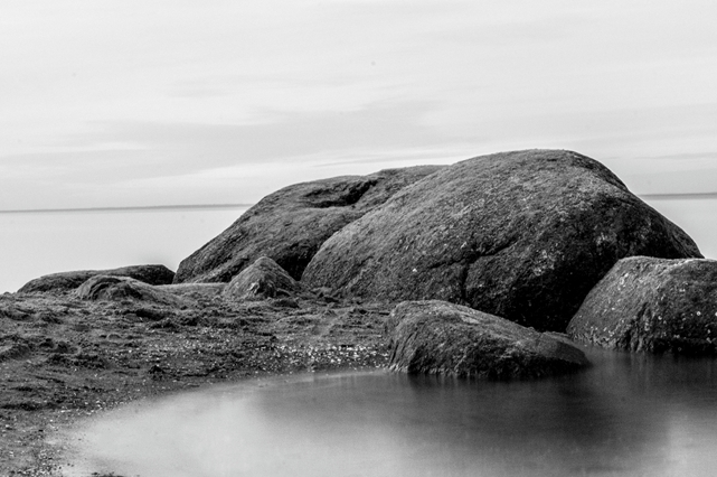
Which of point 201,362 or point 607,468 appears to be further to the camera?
point 201,362

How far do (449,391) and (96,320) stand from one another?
5638mm

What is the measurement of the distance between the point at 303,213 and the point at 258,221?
1.15 meters

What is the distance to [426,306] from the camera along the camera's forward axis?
1320cm

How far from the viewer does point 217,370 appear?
12383mm

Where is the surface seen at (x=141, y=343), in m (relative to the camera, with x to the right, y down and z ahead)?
(-3.03, 1.46, 13.03)

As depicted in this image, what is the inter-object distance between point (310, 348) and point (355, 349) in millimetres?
649

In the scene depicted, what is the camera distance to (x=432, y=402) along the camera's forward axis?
1055 centimetres

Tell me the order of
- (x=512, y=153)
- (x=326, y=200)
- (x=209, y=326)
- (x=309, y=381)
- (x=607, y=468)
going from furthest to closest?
(x=326, y=200) → (x=512, y=153) → (x=209, y=326) → (x=309, y=381) → (x=607, y=468)

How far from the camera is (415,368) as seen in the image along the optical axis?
40.2 ft

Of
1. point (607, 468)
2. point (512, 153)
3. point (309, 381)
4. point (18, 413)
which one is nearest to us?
point (607, 468)

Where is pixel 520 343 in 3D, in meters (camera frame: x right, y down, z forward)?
(2.11, 1.36, 12.05)

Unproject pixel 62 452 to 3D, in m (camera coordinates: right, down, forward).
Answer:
(-2.65, 1.92, 8.35)

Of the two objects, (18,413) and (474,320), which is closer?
(18,413)

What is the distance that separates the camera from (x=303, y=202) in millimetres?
22755

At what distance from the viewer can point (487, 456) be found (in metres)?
8.34

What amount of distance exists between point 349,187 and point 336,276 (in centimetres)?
545

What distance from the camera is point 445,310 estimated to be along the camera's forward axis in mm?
12608

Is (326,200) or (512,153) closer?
(512,153)

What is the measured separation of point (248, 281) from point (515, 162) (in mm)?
5666

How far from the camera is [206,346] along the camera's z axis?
520 inches

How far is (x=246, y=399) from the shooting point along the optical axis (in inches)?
432

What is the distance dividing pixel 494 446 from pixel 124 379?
510 centimetres
